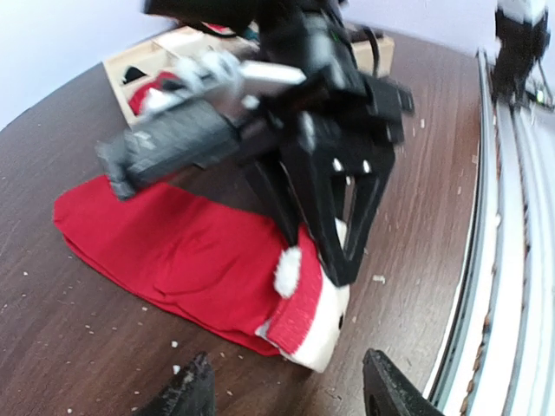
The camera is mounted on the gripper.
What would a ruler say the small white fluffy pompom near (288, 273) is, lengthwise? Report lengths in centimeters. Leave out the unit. 2.5
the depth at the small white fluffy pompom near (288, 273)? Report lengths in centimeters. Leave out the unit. 14.1
